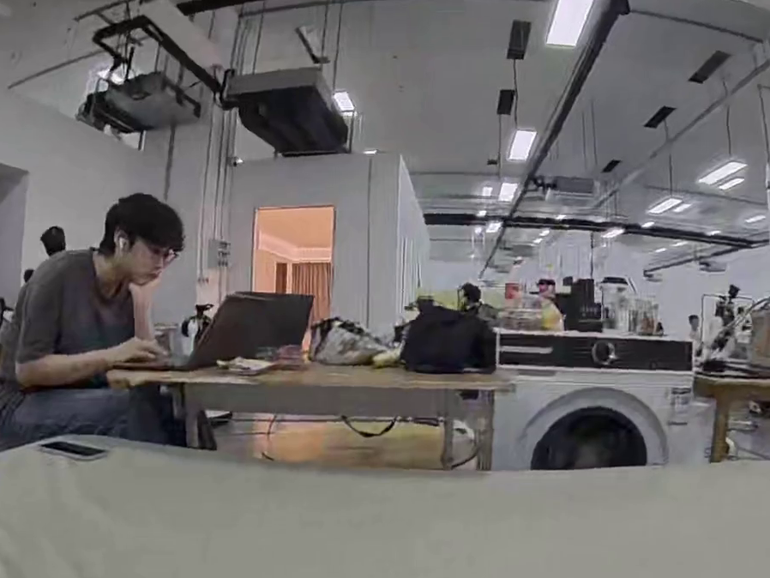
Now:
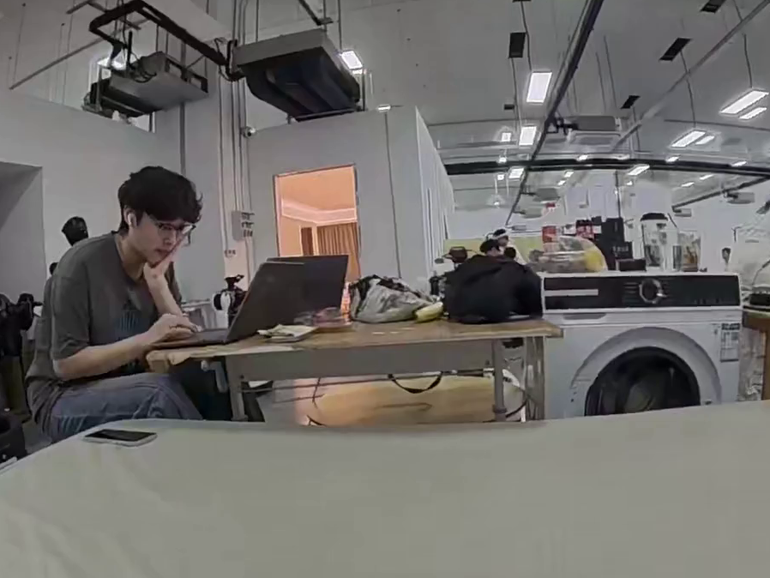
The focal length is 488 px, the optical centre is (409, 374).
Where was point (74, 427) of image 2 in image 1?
[31, 435]
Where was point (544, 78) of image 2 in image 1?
[528, 136]
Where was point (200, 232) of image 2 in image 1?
[179, 259]
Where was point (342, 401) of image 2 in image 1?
[296, 439]
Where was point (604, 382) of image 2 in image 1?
[554, 438]
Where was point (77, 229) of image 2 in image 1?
[56, 239]
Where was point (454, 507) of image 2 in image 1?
[386, 548]
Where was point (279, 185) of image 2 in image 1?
[260, 218]
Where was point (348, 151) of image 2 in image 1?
[330, 191]
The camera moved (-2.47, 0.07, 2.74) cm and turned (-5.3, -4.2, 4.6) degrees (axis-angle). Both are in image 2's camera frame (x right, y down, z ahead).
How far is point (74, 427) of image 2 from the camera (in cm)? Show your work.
In image 1: (31, 435)
Lens distortion: too large to triangulate
Depth by eye ~ 110.9 cm
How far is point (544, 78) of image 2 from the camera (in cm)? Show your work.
In image 1: (528, 136)
Lens distortion: too large to triangulate
Depth by eye ~ 586.2 cm
